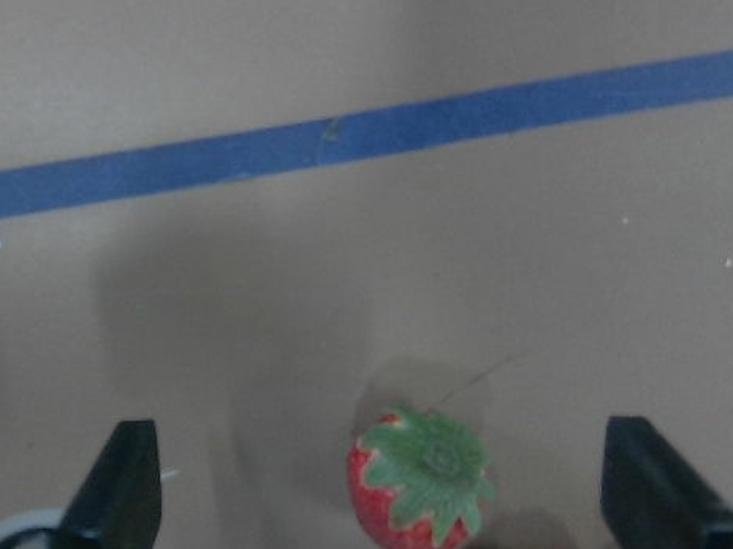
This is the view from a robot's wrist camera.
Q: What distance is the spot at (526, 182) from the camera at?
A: It's 162 millimeters away.
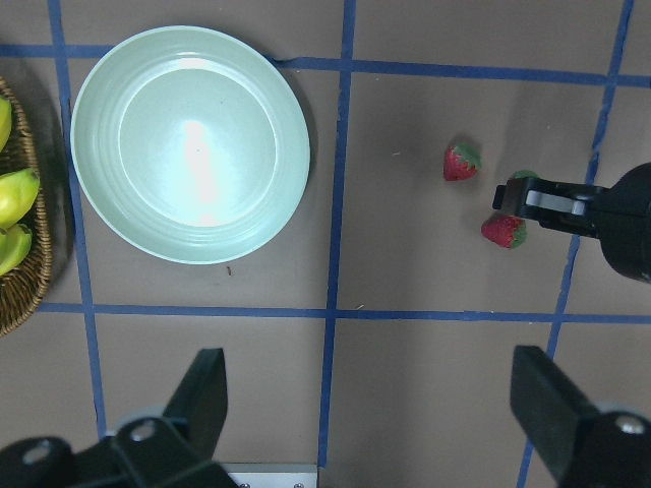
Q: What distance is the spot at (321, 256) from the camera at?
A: It's 458 millimeters away.
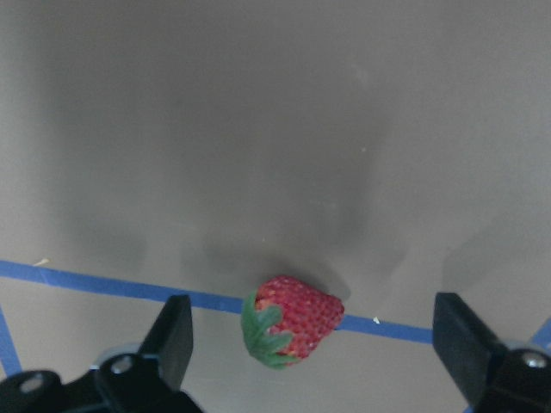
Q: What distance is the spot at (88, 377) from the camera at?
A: It's 97 millimeters away.
